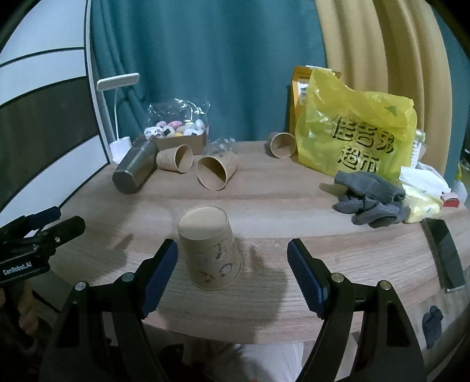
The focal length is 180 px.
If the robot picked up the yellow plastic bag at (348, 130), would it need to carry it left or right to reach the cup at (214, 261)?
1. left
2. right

1.

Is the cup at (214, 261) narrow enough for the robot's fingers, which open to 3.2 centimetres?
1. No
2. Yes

1.

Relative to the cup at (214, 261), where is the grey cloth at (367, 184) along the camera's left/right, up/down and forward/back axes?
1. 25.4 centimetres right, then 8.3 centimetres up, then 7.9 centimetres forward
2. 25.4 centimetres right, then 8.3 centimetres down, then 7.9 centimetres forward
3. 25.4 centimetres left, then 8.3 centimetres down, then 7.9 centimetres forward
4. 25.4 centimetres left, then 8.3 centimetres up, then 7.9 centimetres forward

1.

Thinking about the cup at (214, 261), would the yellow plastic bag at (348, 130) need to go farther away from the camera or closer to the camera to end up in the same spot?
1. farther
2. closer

2.

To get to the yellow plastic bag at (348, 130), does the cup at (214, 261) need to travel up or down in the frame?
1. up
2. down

1.

